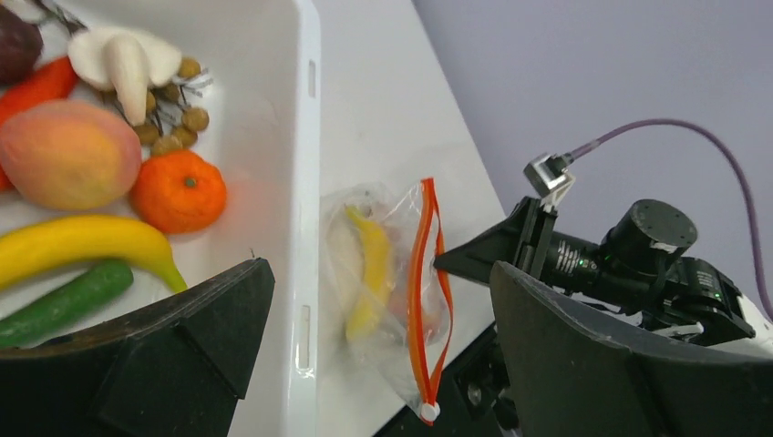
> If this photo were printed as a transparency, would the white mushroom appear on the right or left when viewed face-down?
Right
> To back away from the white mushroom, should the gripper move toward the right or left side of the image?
Right
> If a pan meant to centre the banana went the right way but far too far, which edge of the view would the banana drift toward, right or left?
Right
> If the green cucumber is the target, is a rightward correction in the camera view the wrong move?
Yes
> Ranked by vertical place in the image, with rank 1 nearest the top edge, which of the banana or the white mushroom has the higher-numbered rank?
The banana
